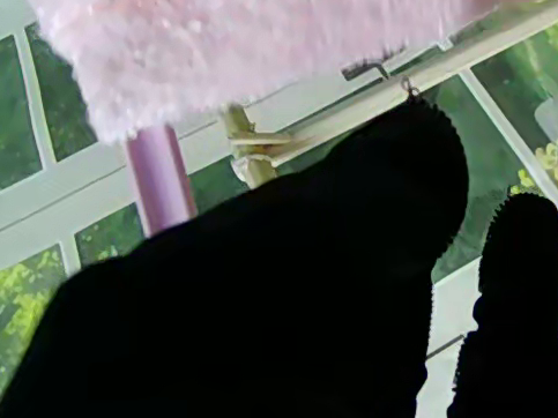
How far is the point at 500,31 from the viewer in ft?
1.148

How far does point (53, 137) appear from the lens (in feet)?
2.356

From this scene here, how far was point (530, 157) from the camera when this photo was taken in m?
0.543

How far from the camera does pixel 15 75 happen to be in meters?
0.768

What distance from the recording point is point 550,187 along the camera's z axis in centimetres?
53.0

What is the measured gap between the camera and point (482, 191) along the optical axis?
547 mm

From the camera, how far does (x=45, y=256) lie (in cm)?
66.5

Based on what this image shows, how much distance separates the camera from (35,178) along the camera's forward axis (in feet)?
2.315

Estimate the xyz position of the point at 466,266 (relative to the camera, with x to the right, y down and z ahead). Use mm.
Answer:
(166, 51, 542)

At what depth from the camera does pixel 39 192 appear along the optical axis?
697 millimetres
